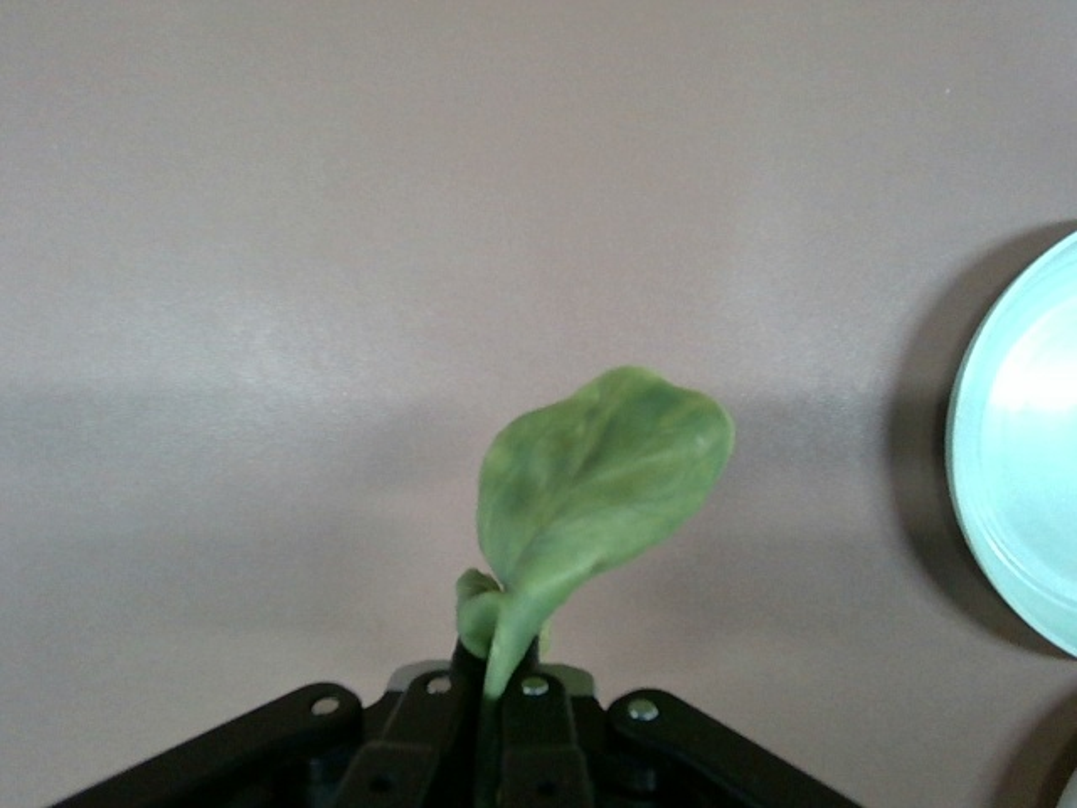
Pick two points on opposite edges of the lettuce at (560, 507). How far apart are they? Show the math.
True size ≈ 7.5 cm
Opposite edges: (456, 607), (684, 389)
Size in the image = √((684 - 456)² + (607 - 389)²) = 315 px
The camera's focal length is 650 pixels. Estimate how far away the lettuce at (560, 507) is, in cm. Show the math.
Depth = focal length · true size / size in the image = 650 · 7.5 / 315 = 15.5 cm
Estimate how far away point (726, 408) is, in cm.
28.6
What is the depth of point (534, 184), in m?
0.282
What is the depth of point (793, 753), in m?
0.291
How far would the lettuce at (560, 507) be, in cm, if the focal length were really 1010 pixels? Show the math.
Depth = focal length · true size / size in the image = 1010 · 7.5 / 315 = 24.0 cm
